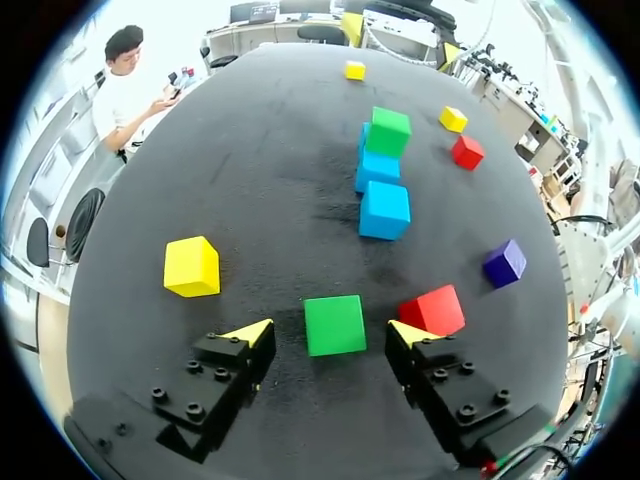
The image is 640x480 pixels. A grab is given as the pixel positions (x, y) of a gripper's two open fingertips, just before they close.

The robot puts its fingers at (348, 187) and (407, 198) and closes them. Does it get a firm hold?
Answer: No

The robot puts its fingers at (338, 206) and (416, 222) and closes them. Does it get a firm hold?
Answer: Yes

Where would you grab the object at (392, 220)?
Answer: [[344, 194], [415, 243]]

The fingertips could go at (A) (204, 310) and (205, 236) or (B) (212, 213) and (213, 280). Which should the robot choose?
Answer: A

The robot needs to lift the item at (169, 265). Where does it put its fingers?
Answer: [[186, 321], [217, 228]]

